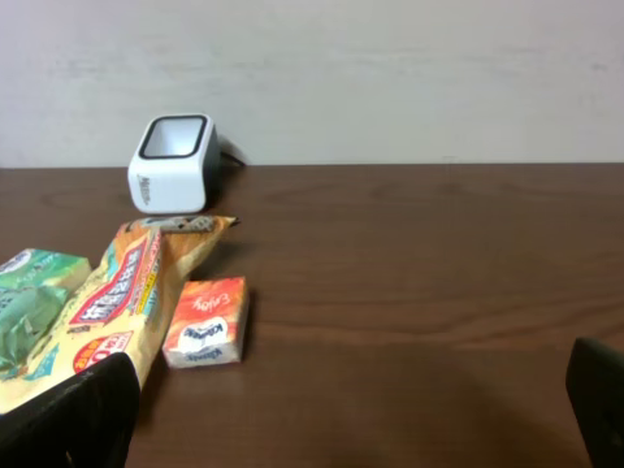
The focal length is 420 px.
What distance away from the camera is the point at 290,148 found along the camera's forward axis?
1.998ft

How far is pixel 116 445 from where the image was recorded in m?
0.09

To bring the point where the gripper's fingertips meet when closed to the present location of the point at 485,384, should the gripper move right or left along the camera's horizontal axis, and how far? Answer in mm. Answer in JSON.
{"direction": "right", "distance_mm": 109}

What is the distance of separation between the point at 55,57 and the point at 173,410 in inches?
20.90

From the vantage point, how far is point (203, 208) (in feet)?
1.70

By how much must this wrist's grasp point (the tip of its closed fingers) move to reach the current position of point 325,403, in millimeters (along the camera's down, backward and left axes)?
(75, -179, -2)

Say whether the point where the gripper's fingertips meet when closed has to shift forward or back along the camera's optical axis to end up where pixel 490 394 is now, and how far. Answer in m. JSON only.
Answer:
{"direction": "forward", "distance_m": 0.170}

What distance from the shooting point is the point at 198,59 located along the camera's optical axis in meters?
0.56

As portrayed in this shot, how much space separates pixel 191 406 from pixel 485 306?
0.23 m

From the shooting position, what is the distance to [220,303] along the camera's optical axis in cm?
32.1

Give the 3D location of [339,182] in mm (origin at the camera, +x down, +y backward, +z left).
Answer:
(-68, -556, -38)

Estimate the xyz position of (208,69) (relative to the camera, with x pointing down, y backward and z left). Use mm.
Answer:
(-217, -566, 135)

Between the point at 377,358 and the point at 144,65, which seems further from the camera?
the point at 144,65

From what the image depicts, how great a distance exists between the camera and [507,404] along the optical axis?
0.26 meters

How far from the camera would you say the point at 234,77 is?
0.57 m

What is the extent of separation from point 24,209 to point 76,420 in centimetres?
57.6

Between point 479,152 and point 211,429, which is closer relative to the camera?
point 211,429

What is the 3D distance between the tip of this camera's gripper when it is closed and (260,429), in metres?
0.19

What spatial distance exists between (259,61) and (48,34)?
0.28 m

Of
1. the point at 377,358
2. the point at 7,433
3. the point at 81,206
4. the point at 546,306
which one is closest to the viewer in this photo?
the point at 7,433

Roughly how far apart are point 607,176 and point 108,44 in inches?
26.58

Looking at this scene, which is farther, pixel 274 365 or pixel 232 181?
pixel 232 181

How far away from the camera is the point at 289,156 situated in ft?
2.02

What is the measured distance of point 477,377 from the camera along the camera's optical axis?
27.7 centimetres

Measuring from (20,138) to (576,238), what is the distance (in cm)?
76.2

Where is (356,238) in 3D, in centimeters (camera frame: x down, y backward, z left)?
(0.5, -43.7, -4.8)

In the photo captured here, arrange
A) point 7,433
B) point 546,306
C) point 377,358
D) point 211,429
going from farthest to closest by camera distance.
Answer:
point 546,306 → point 377,358 → point 211,429 → point 7,433
